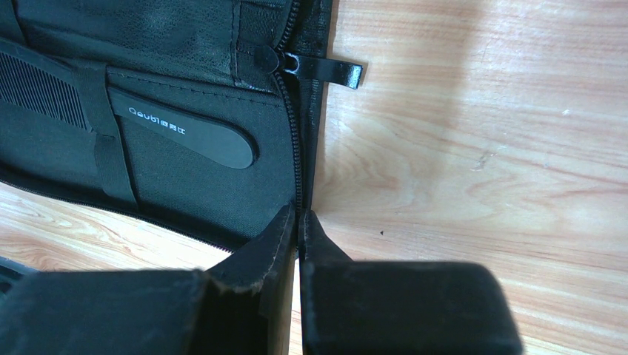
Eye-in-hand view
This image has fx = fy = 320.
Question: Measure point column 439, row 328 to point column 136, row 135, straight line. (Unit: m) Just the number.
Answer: 0.17

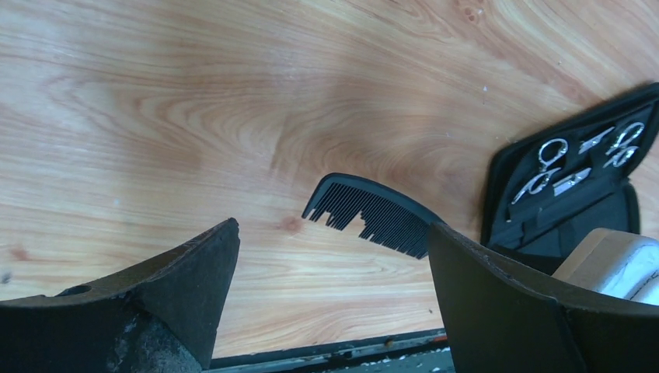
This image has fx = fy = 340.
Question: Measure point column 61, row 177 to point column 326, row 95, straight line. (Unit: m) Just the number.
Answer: 0.13

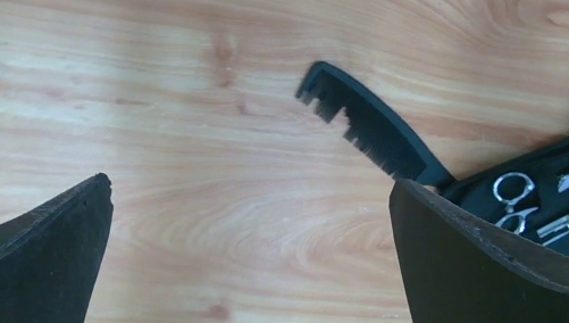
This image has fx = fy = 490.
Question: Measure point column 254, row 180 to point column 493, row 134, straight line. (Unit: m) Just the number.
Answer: 0.18

